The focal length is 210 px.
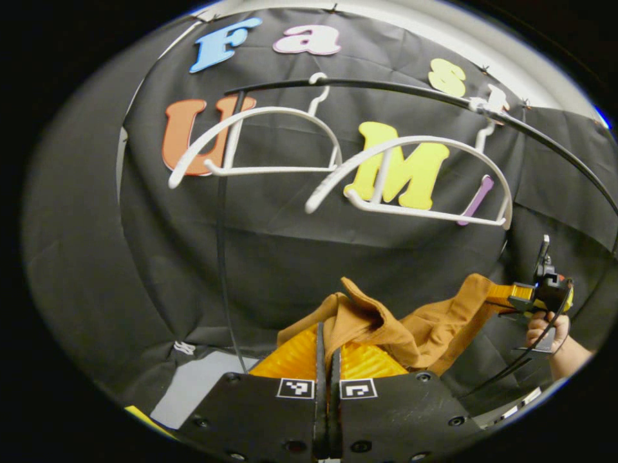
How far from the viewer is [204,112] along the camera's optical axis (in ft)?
1.496

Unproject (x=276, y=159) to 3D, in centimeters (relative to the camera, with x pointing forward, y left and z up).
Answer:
(53.9, 9.4, 22.7)

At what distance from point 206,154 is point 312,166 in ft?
1.041

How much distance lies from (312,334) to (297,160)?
52.5 cm

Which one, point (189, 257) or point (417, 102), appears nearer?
point (417, 102)

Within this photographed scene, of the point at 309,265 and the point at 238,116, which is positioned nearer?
the point at 238,116

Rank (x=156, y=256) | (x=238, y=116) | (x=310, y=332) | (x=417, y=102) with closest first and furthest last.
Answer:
(x=310, y=332)
(x=238, y=116)
(x=417, y=102)
(x=156, y=256)

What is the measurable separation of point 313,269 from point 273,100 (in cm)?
62.2

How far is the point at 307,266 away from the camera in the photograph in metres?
0.682

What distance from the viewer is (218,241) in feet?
1.383

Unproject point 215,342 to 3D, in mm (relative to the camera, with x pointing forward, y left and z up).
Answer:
(910, 543, -696)

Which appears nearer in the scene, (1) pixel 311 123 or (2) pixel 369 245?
(1) pixel 311 123

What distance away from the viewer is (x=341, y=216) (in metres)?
0.615

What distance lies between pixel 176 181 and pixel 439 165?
0.705 m

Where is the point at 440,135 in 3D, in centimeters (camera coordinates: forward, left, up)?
(51.4, -42.8, 37.5)

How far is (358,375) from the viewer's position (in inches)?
2.73

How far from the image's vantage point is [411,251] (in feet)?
2.245

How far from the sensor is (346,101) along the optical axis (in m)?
0.479

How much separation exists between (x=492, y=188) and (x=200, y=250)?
117.0 cm

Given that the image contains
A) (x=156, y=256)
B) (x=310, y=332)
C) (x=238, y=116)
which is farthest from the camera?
(x=156, y=256)

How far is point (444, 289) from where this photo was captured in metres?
0.787

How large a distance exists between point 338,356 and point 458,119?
2.782ft

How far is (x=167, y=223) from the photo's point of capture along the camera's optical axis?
23.01 inches
